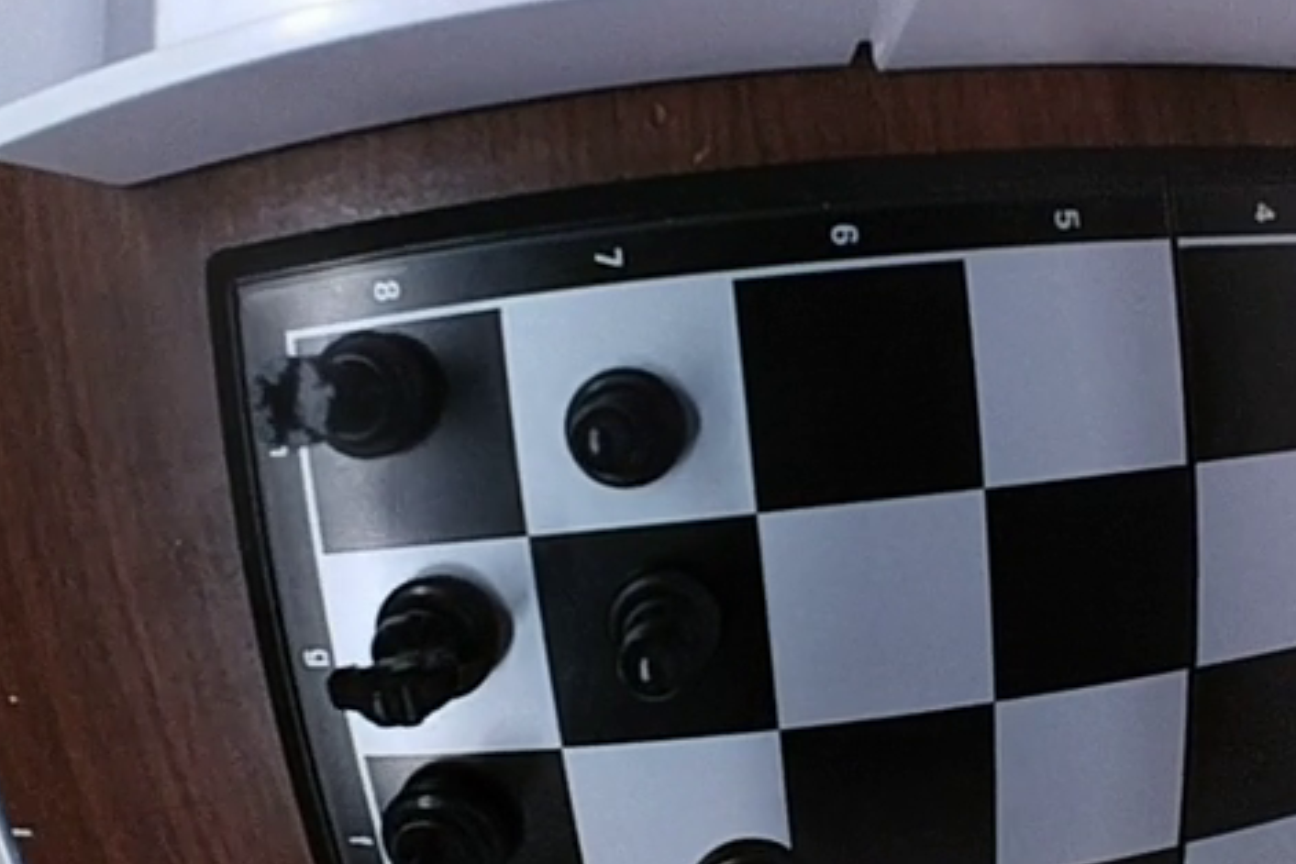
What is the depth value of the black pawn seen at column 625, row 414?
4.7 in
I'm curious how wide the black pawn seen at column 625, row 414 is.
0.6 in
